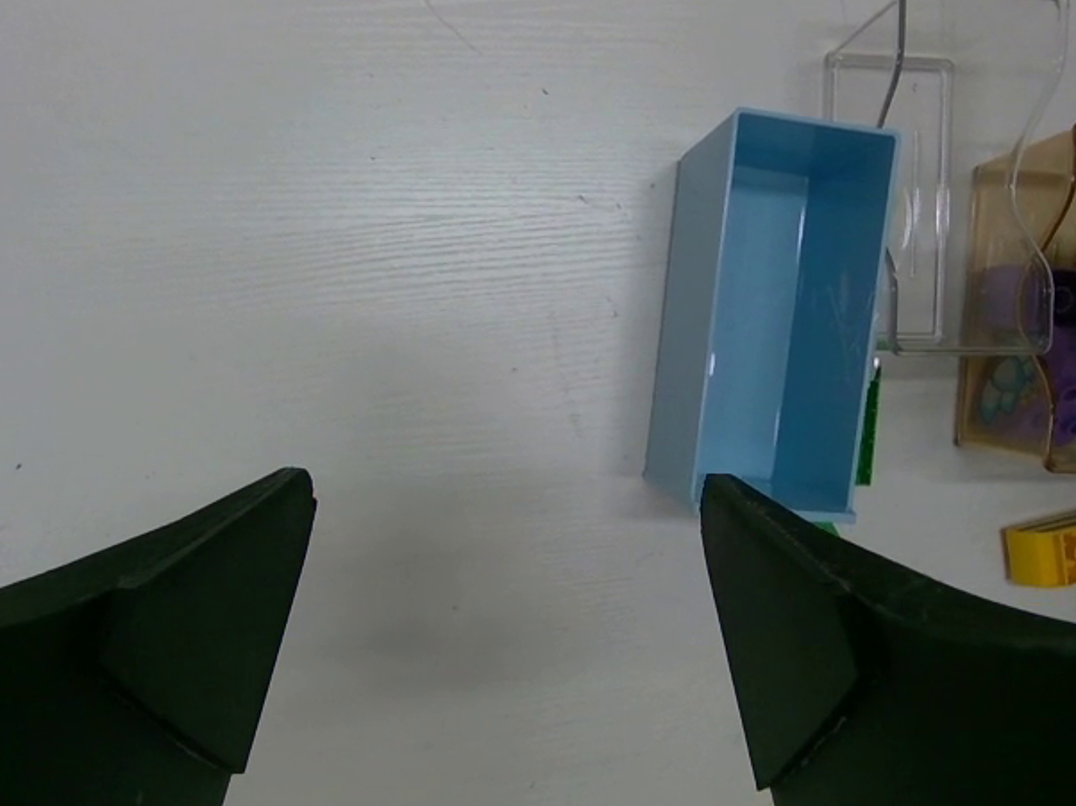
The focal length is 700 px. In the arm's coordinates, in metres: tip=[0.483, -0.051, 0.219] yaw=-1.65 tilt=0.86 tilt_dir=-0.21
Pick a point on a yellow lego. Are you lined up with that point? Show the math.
Yellow lego: pixel (1064, 549)
Spot straight below the gripper: (459, 428)
Gap right in the image ~ 0.322 m
Gap up in the image ~ -0.068 m
Image right, in the arm's axes = (cos(yaw), sin(yaw)) = (cos(-1.65), sin(-1.65)) = (-0.079, -0.997)
Image up, in the arm's axes = (-sin(yaw), cos(yaw)) = (0.997, -0.079)
Move = gap right * image right + gap up * image up = 0.322 * (-0.079, -0.997) + (-0.068) * (0.997, -0.079) = (-0.093, -0.316) m
Goal = tip + move = (0.483, -0.051) + (-0.093, -0.316) = (0.390, -0.367) m
Length of the move = sqrt((-0.093)**2 + (-0.316)**2) = 0.329 m
Lined up (within 0.02 m)? 0.329 >= 0.02, so no
